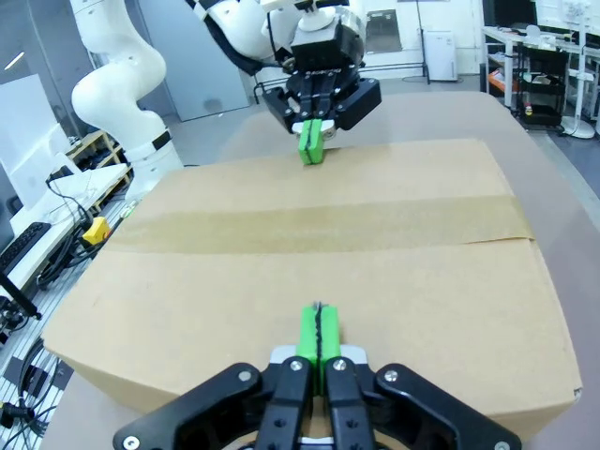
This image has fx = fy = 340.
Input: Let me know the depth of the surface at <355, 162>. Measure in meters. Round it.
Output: 0.29 m
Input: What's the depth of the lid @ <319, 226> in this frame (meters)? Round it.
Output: 0.21 m
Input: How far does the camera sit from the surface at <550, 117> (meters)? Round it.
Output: 2.01 m
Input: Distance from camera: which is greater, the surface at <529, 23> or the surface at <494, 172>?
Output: the surface at <529, 23>
